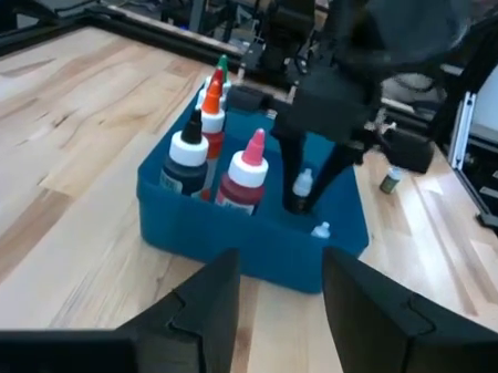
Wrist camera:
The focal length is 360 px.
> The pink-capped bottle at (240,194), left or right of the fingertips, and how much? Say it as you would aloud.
left nineteen millimetres
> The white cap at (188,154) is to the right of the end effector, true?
no
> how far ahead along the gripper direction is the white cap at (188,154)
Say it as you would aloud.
one hundred fifty-eight millimetres
